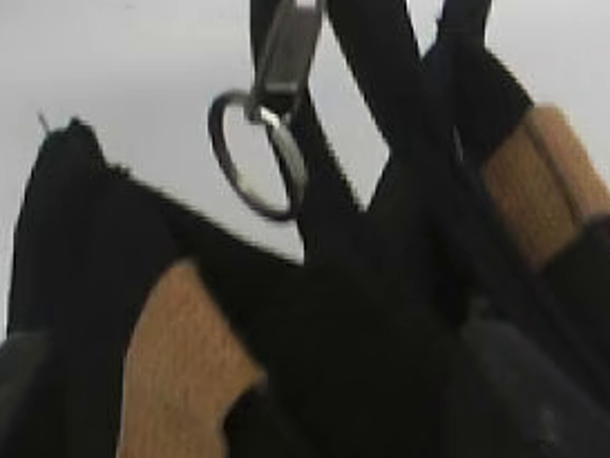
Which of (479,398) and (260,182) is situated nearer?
(479,398)

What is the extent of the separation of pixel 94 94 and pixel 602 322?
27.8 centimetres

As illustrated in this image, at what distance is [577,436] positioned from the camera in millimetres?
95

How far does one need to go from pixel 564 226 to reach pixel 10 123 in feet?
0.893

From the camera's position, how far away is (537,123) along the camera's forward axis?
8.83 inches

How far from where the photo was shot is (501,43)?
470 mm

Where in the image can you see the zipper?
(280, 32)

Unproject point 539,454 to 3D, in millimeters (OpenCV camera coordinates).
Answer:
(20, 19, 93)

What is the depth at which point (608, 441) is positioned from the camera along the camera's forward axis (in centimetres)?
9.5

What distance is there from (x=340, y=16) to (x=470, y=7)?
6.2cm

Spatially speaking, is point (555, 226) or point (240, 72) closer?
point (555, 226)

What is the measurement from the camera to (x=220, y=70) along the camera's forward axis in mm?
452

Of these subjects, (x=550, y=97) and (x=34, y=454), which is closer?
(x=34, y=454)

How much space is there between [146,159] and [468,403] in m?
0.326

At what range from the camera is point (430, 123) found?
0.198m

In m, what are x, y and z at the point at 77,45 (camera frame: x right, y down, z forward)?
(-0.095, -0.077, 0.455)

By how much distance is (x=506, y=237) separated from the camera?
206 mm

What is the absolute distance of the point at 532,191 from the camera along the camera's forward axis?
0.741 feet
